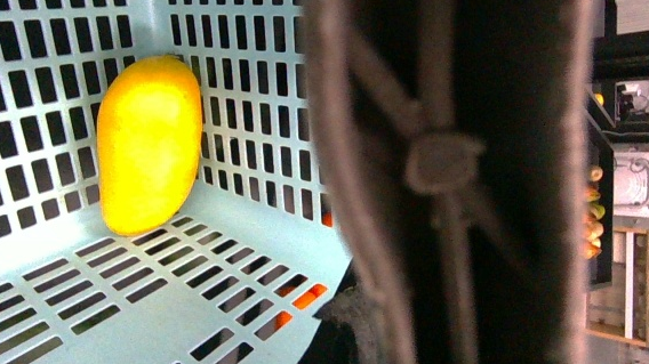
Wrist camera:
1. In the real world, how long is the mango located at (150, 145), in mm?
About 117 millimeters.
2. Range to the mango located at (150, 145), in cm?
About 28.3 centimeters.
